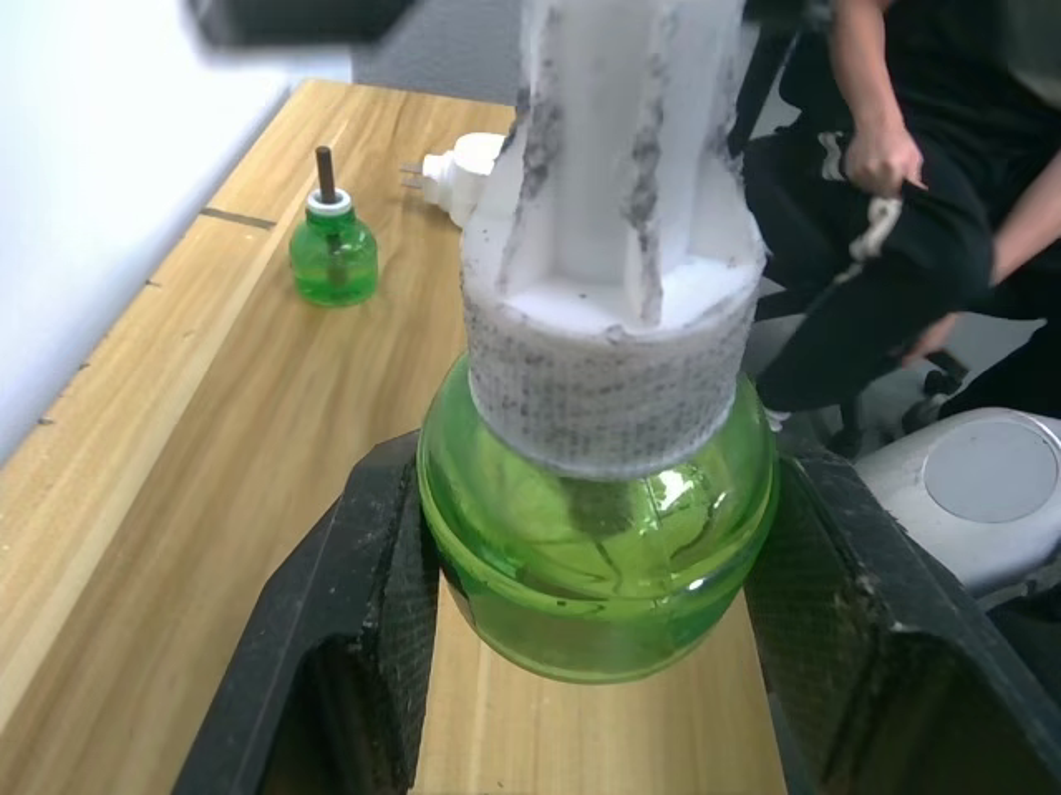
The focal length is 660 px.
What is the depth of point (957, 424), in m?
0.315
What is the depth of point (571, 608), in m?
0.067
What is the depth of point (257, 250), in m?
0.319
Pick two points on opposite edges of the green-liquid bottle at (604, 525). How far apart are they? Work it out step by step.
True span ≈ 3.8 cm
Edges: (426, 513), (764, 537)
Apparent span = √((764 − 426)² + (537 − 513)²) = 339 px
